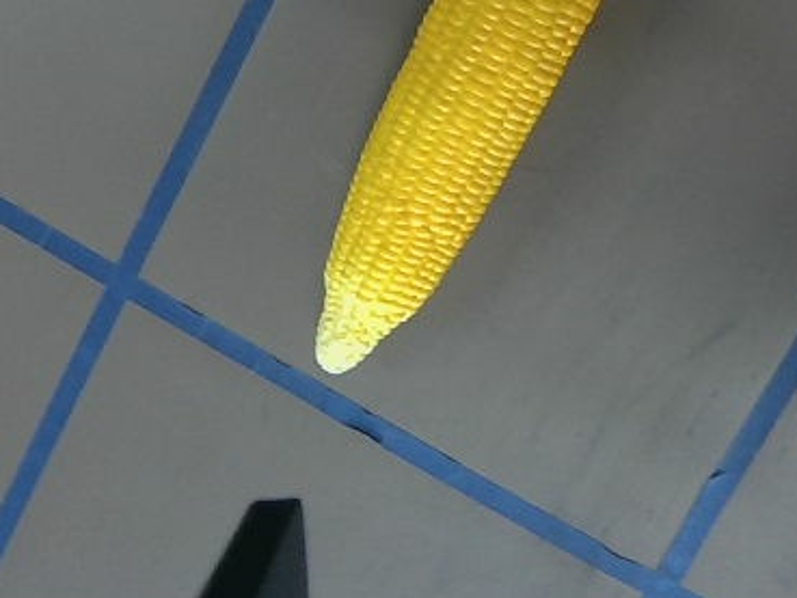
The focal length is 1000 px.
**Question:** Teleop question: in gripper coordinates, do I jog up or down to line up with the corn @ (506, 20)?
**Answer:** Up

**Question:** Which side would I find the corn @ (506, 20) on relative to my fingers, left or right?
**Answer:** Left

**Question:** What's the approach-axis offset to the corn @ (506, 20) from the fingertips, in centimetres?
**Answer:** 16.6 centimetres

